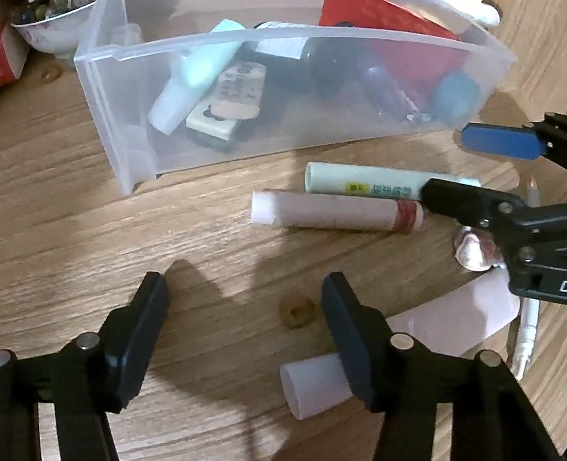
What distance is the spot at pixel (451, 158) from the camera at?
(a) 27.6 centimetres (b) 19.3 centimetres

(b) 19.3 centimetres

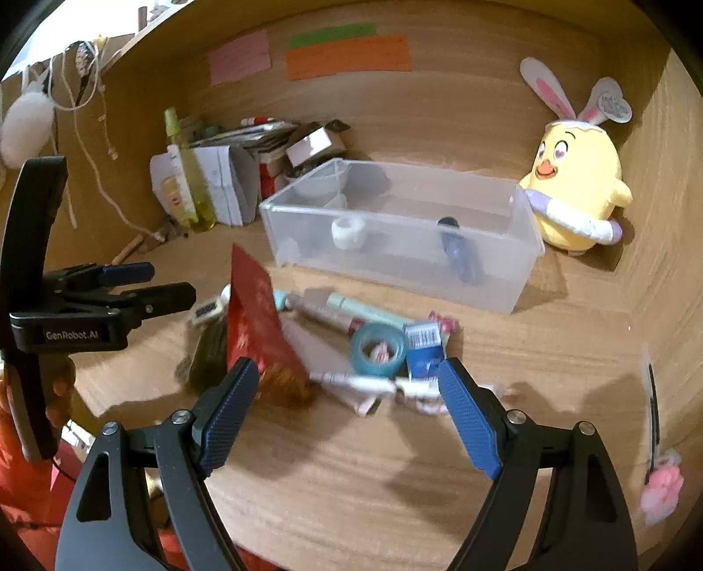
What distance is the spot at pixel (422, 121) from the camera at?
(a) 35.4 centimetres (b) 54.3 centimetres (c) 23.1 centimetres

(a) 35.4 centimetres

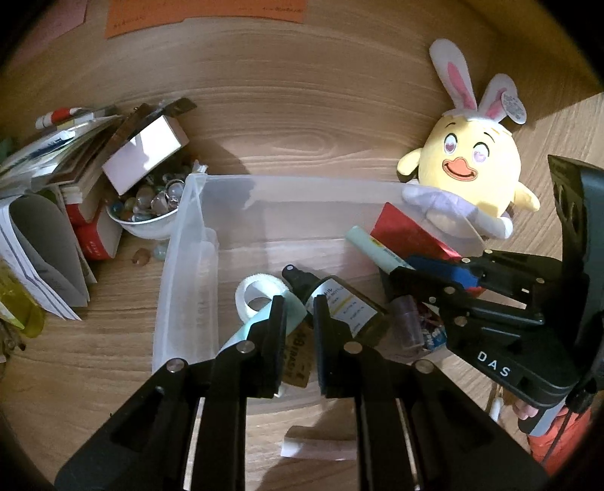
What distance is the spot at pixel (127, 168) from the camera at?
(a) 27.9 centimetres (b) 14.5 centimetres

(b) 14.5 centimetres

